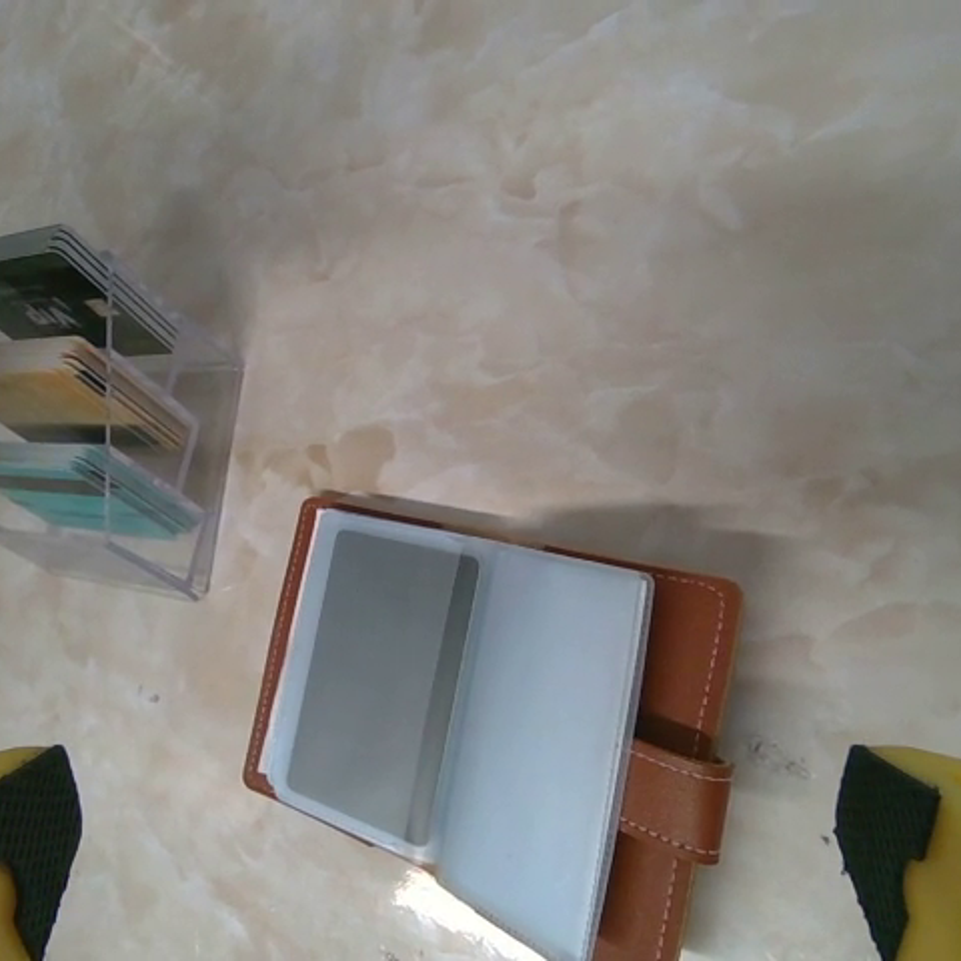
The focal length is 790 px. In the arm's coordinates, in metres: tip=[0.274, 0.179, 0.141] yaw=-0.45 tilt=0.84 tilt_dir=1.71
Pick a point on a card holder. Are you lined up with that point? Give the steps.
Card holder: at (685, 661)
Spot straight below the gripper: (706, 723)
Error right in the image ≈ -0.004 m
Error up in the image ≈ 0.015 m
Image right, in the arm's axes = (cos(yaw), sin(yaw)) = (cos(-0.45), sin(-0.45)) = (0.900, -0.435)
Image up, in the arm's axes = (-sin(yaw), cos(yaw)) = (0.435, 0.900)
Move = error right * image right + error up * image up = -0.004 * (0.900, -0.435) + 0.015 * (0.435, 0.900) = (0.003, 0.015) m
New position = tip + move = (0.274, 0.179) + (0.003, 0.015) = (0.277, 0.194) m
Distance to move = sqrt(0.003^2 + 0.015^2) = 0.015 m
Lined up (within 0.02 m)? 0.015 < 0.02, so yes
